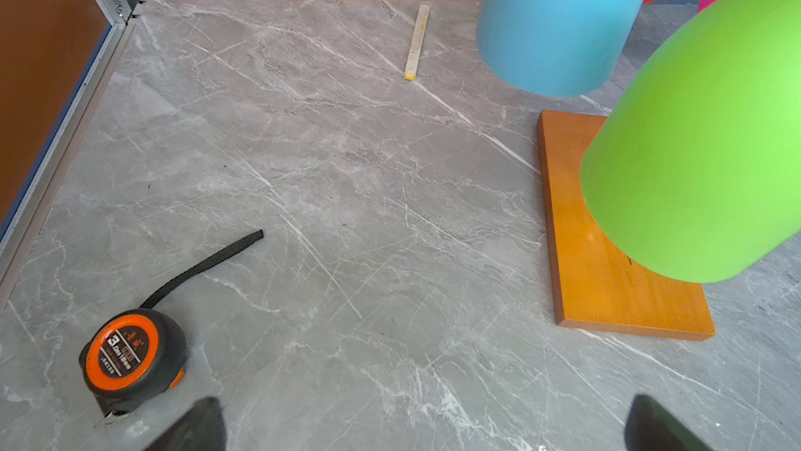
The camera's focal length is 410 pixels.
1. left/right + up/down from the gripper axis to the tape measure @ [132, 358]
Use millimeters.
left 191; down 129
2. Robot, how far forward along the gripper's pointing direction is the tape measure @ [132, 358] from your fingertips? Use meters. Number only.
0.135
